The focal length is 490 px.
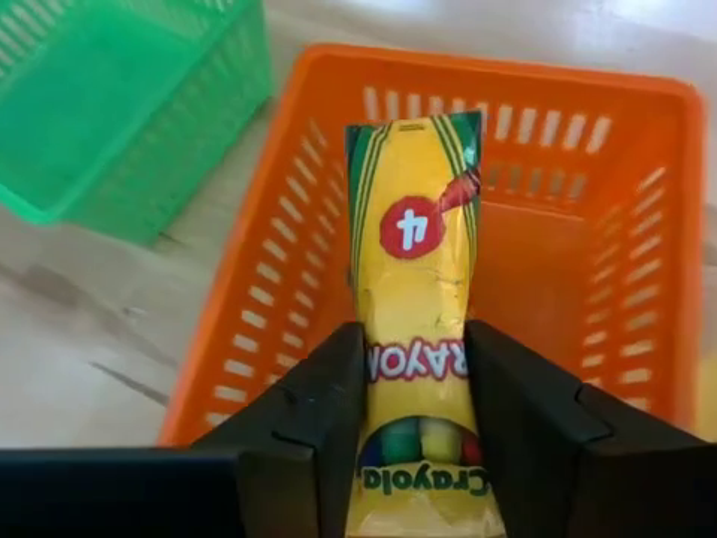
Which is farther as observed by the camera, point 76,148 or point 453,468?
point 76,148

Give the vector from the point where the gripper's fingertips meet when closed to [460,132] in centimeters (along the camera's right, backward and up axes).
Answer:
(1.0, -0.7, 5.1)

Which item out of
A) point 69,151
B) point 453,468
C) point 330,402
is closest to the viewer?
point 330,402

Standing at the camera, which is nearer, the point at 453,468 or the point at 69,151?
the point at 453,468

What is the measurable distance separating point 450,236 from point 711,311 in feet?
0.365

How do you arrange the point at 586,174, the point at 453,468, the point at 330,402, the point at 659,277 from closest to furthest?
1. the point at 330,402
2. the point at 453,468
3. the point at 659,277
4. the point at 586,174

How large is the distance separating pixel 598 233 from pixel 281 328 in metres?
0.109

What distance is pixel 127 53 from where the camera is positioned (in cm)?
23.5

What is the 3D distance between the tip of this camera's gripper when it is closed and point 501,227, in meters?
0.083

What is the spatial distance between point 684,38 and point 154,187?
0.217 m

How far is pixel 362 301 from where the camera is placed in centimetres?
10.8

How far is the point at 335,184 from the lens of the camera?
171 mm

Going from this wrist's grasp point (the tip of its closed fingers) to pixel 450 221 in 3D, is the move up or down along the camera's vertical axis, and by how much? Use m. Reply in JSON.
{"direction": "up", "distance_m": 0.029}

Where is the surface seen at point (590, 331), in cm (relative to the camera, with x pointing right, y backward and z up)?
(7.2, -14.9, -1.9)

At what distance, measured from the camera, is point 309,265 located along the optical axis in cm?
16.3

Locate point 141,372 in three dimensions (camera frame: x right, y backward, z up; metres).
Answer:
(-0.080, -0.183, -0.038)

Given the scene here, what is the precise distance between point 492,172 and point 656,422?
11.8cm

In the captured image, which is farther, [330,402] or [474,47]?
[474,47]

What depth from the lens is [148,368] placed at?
18.3 cm

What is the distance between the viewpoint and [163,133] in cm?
16.2

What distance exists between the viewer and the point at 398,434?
96 millimetres

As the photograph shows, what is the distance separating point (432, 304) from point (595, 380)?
6.9 centimetres

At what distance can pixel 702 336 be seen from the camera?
0.154 meters

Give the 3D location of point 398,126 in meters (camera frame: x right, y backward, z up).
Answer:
(0.010, -0.120, 0.035)

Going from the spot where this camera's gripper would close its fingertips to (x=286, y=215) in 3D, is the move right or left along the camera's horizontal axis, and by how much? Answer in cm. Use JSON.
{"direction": "left", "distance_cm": 3.6}

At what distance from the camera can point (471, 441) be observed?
3.75 inches

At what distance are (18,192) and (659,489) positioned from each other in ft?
0.567
